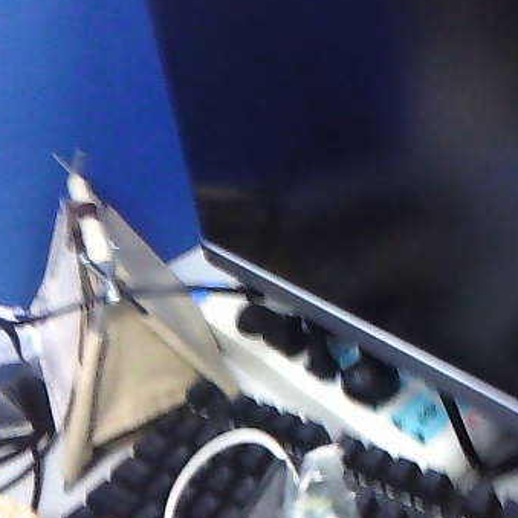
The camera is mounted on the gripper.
Question: Distance the end effector must still advance to draw even with the keyboard at x=170, y=503 (mm)?
Answer: 167 mm

Question: How much up-down offset separates the keyboard at x=170, y=503 from the TCP's approach line in the tool frame (mm)?
Answer: 252 mm down

Question: You're trying to reach the keyboard at x=170, y=503. Move left or right?
Answer: Left

